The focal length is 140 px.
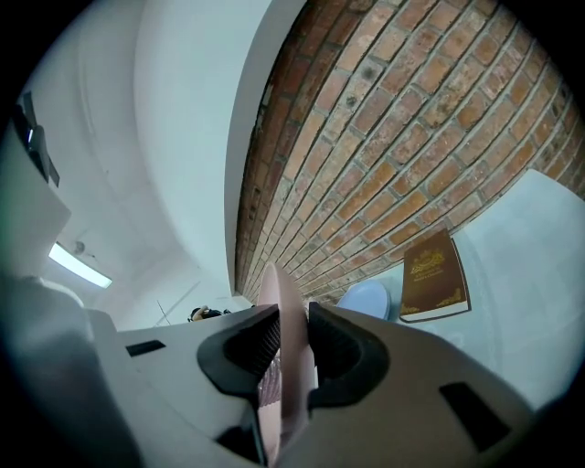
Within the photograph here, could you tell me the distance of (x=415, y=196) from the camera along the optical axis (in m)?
0.30

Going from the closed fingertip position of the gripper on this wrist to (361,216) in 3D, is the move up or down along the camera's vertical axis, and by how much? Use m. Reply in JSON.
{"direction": "up", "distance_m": 0.113}

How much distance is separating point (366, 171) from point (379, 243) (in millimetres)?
247

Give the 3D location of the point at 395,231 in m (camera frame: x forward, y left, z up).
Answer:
(0.381, -0.320, 0.010)

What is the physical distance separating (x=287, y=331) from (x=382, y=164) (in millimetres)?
408

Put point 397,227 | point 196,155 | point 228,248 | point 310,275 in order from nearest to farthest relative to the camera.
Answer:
point 397,227 → point 196,155 → point 310,275 → point 228,248

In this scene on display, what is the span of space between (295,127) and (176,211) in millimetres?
1411

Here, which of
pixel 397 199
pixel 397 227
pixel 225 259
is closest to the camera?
pixel 397 199

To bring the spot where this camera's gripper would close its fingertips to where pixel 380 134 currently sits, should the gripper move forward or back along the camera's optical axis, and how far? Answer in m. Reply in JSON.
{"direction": "forward", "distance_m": 0.158}

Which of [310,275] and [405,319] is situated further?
[310,275]

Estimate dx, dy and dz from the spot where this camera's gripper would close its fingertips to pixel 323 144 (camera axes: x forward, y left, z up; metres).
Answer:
(0.247, -0.090, 0.313)

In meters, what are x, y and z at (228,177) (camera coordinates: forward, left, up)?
(0.461, 0.241, 0.210)

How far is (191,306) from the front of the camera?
86.29 inches

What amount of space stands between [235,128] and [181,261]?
3.38 metres

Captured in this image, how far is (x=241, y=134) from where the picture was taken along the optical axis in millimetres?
363

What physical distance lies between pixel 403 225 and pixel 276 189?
0.47 metres

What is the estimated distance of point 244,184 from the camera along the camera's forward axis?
2.062ft

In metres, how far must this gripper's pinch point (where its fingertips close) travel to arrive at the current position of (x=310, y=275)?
0.70

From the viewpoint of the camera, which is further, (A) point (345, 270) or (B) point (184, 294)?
(B) point (184, 294)

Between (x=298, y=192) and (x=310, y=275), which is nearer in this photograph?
(x=298, y=192)

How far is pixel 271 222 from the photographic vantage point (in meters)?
0.69

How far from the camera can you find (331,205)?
0.46m

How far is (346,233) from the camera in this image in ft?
1.59

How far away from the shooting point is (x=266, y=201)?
618 millimetres

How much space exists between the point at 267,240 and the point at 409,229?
692 mm

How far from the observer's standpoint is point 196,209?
75.8 centimetres

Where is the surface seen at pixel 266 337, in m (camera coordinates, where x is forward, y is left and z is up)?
(0.086, 0.020, -0.075)
